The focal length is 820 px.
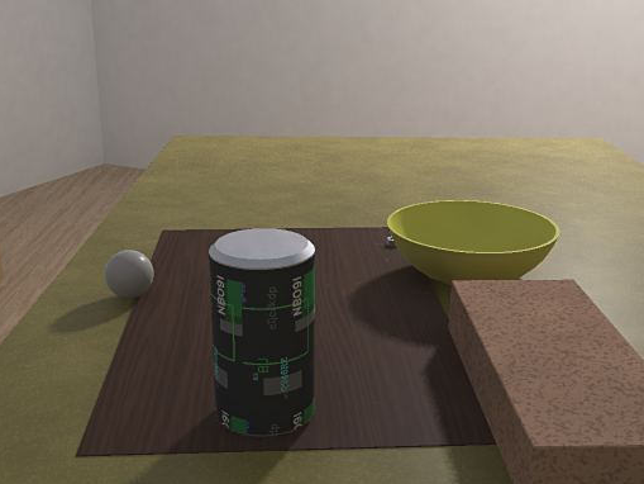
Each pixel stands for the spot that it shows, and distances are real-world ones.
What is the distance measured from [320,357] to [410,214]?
25.1 cm

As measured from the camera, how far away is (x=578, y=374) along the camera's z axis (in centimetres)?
51.5

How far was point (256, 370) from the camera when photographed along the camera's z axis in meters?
0.50

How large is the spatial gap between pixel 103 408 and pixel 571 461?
0.31m

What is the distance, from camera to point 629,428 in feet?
1.50

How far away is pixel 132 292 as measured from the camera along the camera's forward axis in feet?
2.35

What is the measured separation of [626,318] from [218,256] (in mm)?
390

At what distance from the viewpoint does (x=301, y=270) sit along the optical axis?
19.45 inches

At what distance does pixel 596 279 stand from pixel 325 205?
0.35 m

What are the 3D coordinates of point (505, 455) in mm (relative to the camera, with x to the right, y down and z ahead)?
(111, 129, 497)

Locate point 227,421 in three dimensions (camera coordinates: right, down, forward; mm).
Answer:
(-61, 115, 526)

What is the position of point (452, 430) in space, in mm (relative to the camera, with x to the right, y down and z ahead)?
(85, 123, 535)

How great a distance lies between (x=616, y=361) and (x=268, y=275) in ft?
0.77

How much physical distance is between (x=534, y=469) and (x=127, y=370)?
1.012ft

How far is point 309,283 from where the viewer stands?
19.86 inches

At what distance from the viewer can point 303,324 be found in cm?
50.7

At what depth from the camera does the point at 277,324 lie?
0.49 metres

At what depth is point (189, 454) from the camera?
1.668ft
